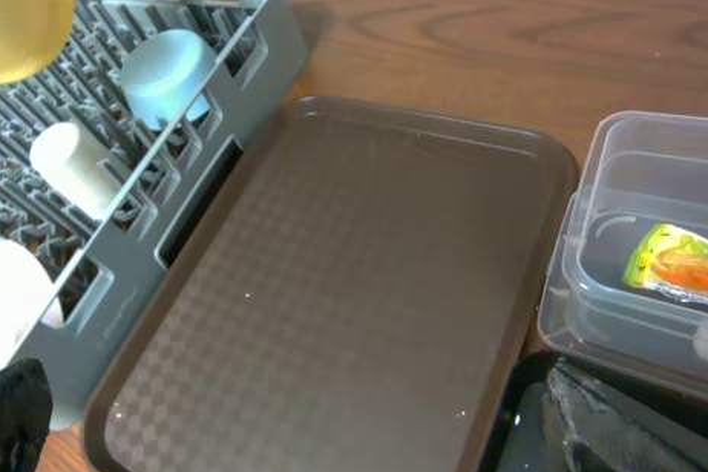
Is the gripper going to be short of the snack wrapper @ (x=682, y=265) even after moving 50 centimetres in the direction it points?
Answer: no
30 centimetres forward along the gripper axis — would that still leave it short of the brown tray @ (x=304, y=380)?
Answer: no
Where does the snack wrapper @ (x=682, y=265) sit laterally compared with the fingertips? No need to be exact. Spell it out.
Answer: twenty-six centimetres right
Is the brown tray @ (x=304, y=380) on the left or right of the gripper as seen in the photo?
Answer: right
